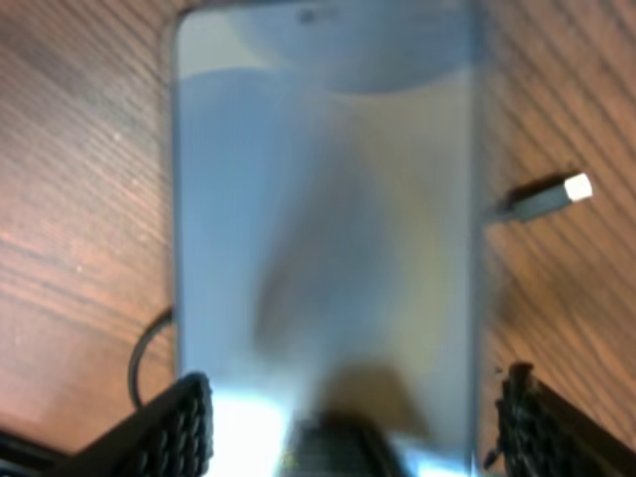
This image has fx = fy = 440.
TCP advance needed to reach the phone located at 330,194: 0.090 m
